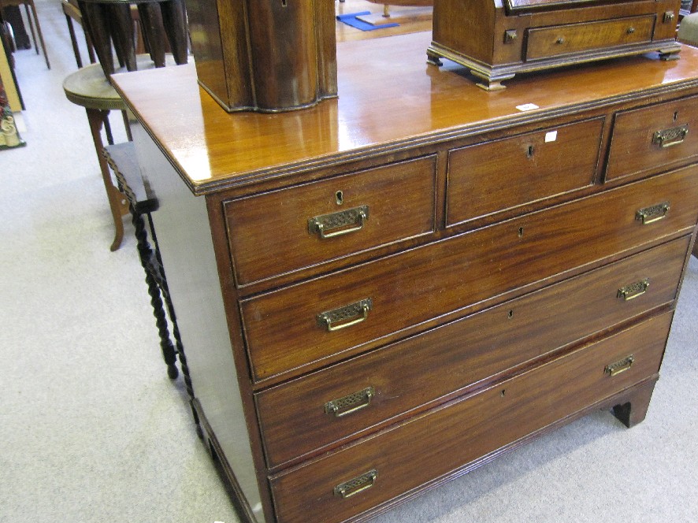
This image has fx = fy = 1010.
**Question:** Measure the side table at [98, 114] for me, longest side. Reply in plain English.
**Answer:** 0.59m.

**Question:** Need the farther of the side table at [98, 114] and the wide long drawer at [460, 272] from the camera. Reply in plain English.
**Answer:** The side table is the more distant one.

**Question:** Taking depth into account, what's the distance between the wide long drawer at [460, 272] and the curved table leg at [105, 175]? Reply in plain English.
**Answer:** Best guess: 1.71m.

**Question:** the black turned wood leg at [154, 291] or the curved table leg at [105, 175] nearer to camera
Reply in plain English.
**Answer:** I'd say the black turned wood leg.

